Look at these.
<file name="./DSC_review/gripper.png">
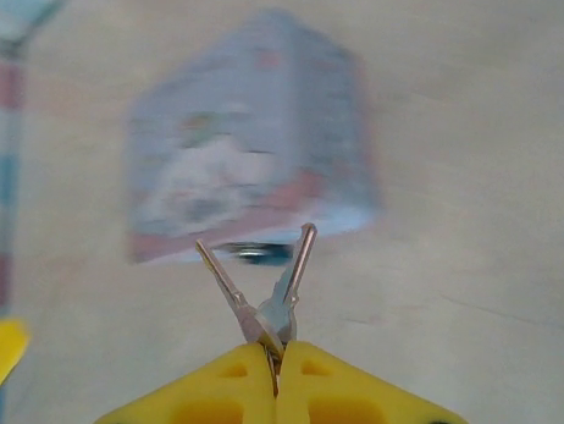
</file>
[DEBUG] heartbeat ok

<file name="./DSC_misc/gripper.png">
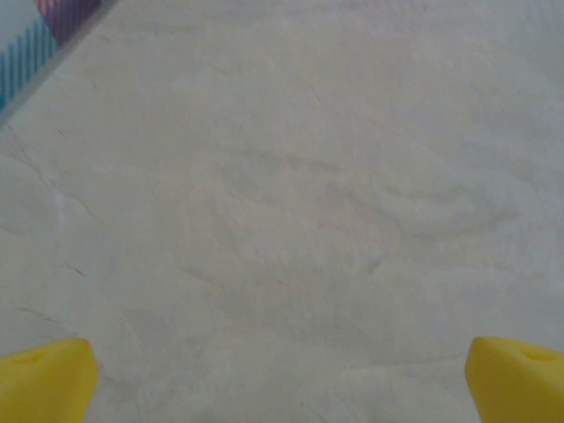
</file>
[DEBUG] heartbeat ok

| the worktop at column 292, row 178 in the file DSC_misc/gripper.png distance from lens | 8.4 inches |
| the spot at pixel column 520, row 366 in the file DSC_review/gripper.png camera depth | 9.4 inches |
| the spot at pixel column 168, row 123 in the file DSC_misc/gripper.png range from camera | 9.6 inches |
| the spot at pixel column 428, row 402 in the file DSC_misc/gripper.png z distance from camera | 5.8 inches |
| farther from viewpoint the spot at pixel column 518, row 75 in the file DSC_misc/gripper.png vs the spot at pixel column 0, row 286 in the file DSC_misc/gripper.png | the spot at pixel column 518, row 75 in the file DSC_misc/gripper.png |
